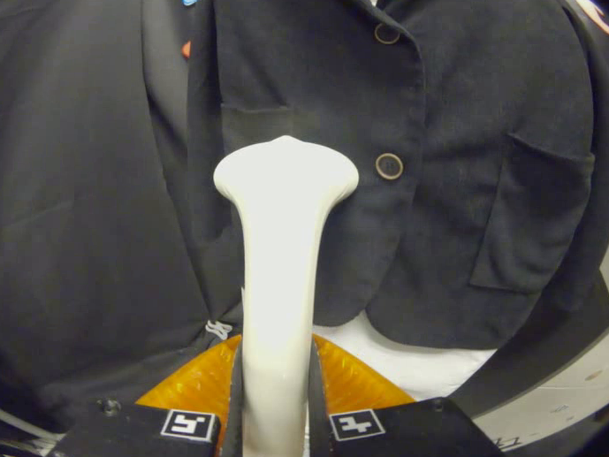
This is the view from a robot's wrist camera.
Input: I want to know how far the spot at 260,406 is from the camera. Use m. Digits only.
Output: 0.093
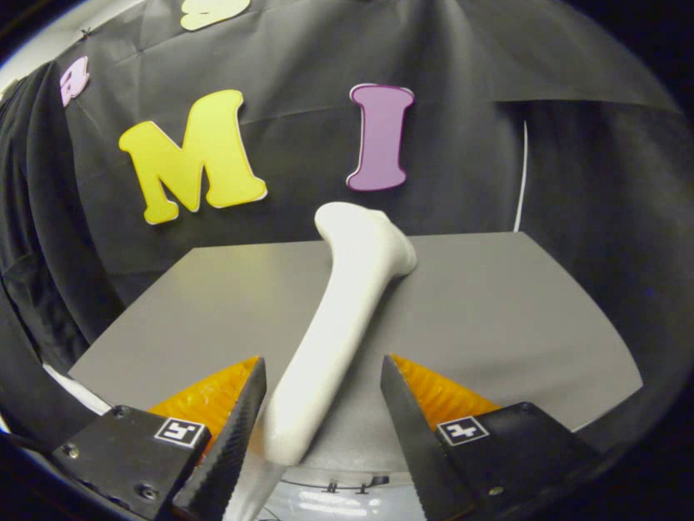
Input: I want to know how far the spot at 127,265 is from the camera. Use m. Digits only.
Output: 0.612
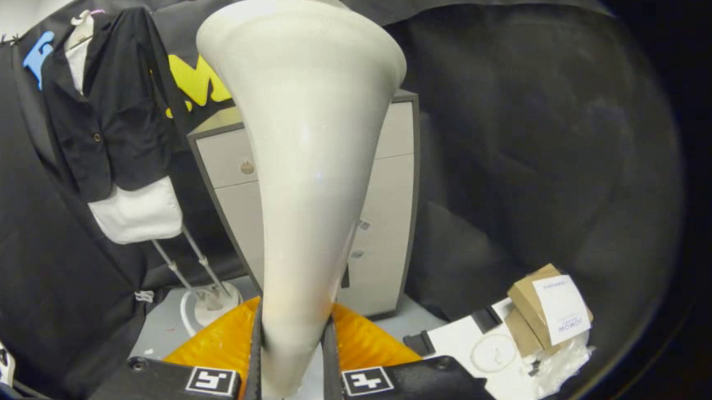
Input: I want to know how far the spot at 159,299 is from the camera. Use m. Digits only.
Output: 0.457
